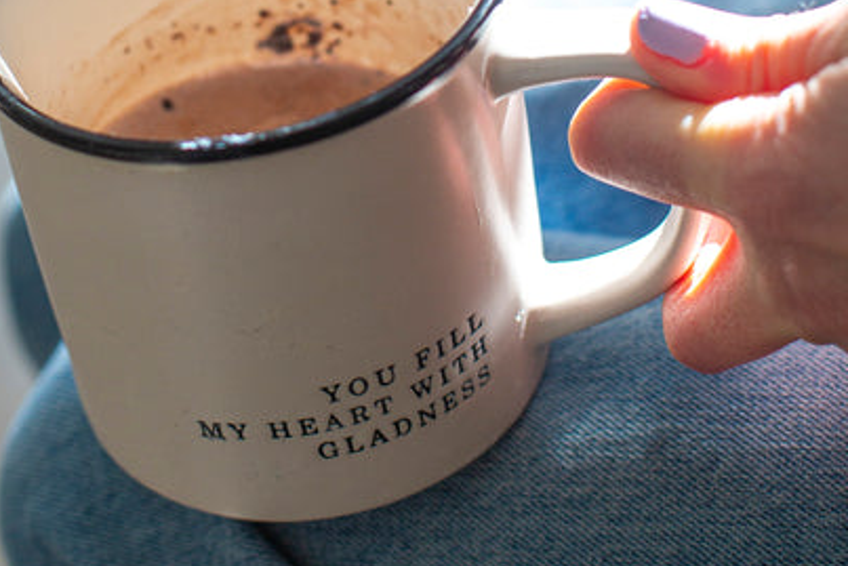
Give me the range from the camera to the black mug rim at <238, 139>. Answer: about 15.6 inches
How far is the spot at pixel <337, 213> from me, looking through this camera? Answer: about 16.1 inches
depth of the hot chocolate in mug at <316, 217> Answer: about 16.1 inches
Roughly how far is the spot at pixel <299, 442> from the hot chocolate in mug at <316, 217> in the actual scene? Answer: about 1.9 inches
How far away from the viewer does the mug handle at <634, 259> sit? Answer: about 17.7 inches
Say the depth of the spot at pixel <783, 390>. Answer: about 18.2 inches
